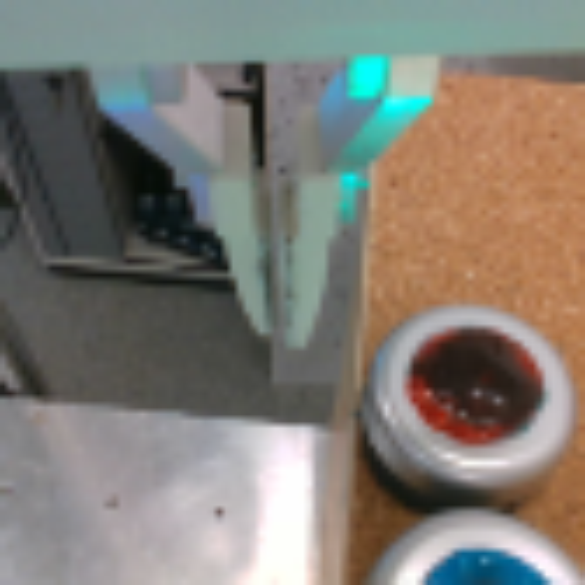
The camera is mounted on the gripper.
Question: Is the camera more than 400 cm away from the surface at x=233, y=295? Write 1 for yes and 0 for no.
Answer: 0

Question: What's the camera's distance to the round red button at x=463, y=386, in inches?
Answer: Around 9.2 in.

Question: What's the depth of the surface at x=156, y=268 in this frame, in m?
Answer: Around 1.856 m.

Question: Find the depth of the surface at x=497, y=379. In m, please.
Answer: Around 0.234 m.

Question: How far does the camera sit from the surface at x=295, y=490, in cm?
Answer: Around 70.2 cm.

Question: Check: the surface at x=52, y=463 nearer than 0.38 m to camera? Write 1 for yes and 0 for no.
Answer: 0

